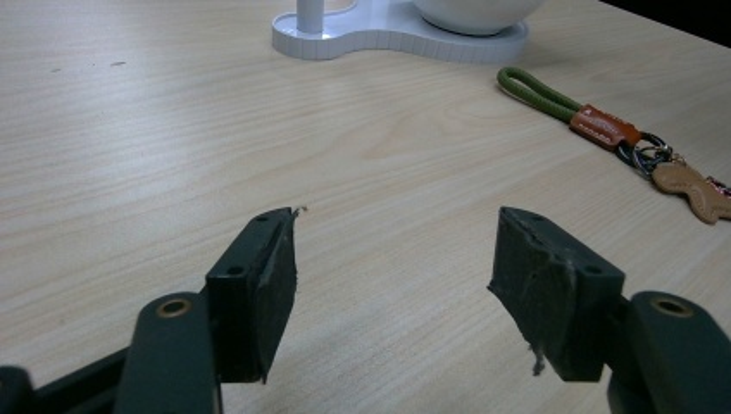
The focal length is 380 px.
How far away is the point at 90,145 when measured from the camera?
0.179 meters

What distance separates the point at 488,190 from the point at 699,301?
0.100 meters

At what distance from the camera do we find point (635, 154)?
0.226 m

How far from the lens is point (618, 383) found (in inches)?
2.52

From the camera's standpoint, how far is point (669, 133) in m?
0.268

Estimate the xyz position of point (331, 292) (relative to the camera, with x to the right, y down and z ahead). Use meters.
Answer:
(-0.013, 0.032, 0.140)

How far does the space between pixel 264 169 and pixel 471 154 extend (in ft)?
0.381

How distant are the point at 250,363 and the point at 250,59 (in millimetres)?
246

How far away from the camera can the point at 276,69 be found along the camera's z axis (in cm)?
25.9

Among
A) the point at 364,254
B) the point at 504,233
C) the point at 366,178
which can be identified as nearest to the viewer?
the point at 504,233

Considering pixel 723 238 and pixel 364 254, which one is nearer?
pixel 364 254

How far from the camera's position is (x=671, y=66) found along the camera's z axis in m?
0.372

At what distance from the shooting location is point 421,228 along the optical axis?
16.9cm

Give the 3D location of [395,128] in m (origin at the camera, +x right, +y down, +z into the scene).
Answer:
(0.018, -0.047, 0.226)

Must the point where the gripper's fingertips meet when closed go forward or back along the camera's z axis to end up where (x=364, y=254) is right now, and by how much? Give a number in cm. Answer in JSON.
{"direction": "forward", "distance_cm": 4.1}

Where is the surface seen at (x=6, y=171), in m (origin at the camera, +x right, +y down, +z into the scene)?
(-0.155, -0.015, 0.160)

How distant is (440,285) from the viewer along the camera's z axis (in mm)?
148

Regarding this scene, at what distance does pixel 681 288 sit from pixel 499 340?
9.7 centimetres

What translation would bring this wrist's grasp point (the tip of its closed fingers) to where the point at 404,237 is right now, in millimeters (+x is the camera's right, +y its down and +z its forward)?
(7, 6, 51)

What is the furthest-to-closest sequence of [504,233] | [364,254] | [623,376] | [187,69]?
[187,69], [364,254], [504,233], [623,376]

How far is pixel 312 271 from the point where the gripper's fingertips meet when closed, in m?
0.047

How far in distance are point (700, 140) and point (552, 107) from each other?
114 mm

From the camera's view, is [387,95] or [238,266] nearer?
[238,266]

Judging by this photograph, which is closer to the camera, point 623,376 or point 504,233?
point 623,376

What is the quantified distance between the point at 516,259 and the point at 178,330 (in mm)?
73

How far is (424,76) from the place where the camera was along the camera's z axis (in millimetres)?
281

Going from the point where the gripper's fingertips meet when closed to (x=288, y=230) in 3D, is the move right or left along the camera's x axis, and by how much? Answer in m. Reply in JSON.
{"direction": "left", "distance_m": 0.028}
